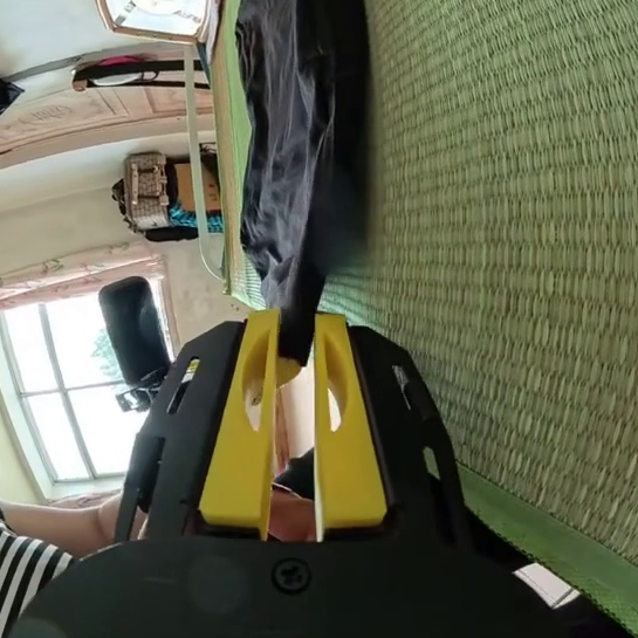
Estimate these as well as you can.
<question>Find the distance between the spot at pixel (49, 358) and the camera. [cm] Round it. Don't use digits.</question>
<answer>three hundred eight centimetres</answer>
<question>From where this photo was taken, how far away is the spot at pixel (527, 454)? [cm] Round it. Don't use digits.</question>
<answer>eleven centimetres</answer>
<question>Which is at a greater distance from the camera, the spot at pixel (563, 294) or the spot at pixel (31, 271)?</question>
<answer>the spot at pixel (31, 271)</answer>
